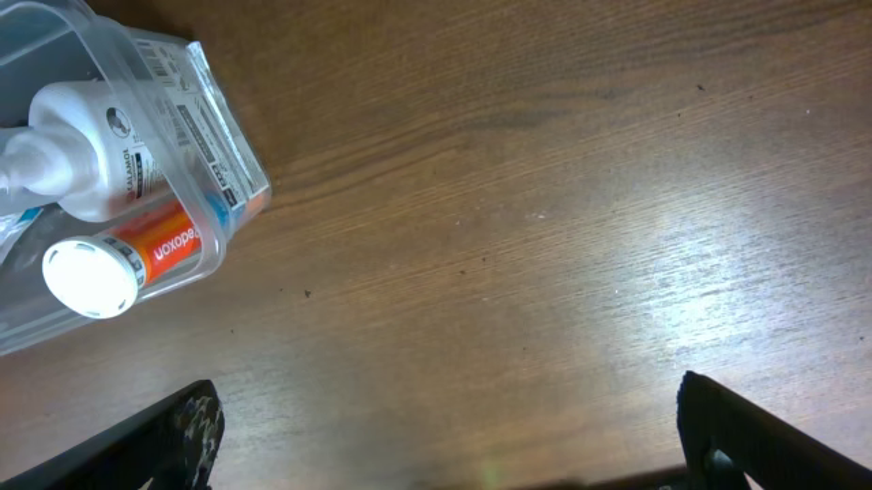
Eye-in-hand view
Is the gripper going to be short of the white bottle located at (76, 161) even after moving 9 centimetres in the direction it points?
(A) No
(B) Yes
B
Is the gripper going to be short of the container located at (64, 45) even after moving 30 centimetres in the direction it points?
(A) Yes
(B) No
B
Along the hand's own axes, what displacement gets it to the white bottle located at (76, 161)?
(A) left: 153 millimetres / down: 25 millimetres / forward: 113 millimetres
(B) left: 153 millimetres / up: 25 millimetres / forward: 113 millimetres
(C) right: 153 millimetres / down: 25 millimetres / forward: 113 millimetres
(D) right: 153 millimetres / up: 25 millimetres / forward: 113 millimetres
B
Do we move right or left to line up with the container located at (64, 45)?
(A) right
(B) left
B
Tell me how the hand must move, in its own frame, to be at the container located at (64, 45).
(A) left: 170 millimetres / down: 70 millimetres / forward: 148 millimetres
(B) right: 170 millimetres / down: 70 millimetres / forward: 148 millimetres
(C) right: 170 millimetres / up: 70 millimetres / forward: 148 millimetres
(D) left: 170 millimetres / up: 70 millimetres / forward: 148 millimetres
D
